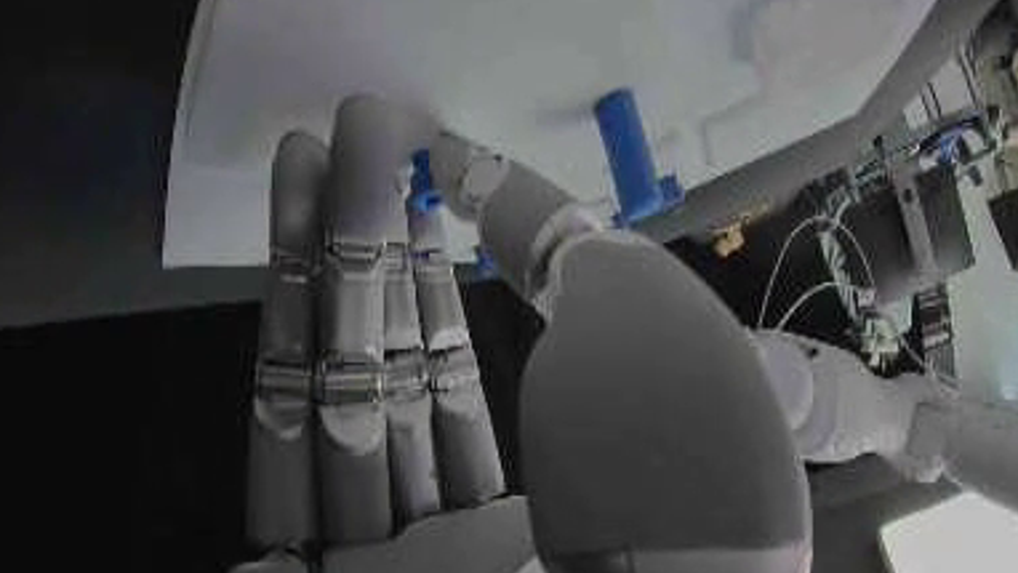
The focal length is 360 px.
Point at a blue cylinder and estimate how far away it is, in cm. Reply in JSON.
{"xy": [619, 121], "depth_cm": 12.1}
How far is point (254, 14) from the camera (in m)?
0.05
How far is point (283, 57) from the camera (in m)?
0.07
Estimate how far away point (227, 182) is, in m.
0.10
